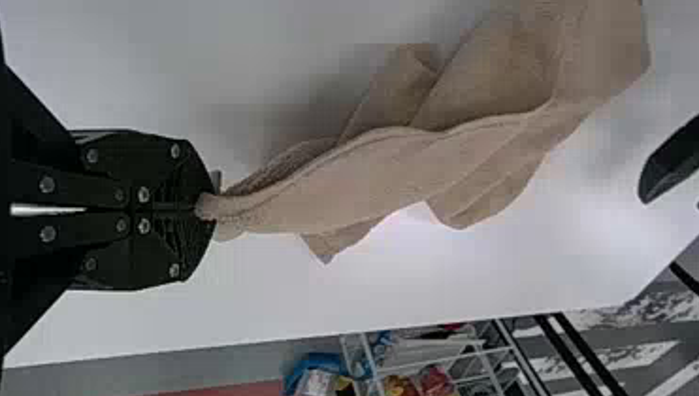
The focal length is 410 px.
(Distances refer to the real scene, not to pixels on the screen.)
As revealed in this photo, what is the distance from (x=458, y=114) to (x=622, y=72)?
17.2 centimetres

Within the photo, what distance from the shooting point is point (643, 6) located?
1.182 ft

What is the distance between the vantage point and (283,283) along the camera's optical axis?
464mm

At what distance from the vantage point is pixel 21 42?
0.840 ft

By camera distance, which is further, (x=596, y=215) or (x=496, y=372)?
(x=496, y=372)

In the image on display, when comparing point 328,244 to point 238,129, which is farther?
point 328,244

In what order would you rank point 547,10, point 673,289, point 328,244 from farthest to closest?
point 673,289 → point 328,244 → point 547,10

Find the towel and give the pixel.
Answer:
(390, 176)

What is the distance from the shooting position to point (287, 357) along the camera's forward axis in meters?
2.076

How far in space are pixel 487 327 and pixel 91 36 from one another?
229.7 cm

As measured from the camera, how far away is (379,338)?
5.998ft

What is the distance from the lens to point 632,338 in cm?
342.3

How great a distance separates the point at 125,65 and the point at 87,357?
0.346m

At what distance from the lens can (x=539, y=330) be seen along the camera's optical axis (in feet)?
8.907

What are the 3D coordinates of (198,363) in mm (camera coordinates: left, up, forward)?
(707, -773, 1896)

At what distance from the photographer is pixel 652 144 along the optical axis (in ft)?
1.601

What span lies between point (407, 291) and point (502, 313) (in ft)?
0.706

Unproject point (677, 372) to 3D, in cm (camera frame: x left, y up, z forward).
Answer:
(-376.0, -200.0, 457.6)
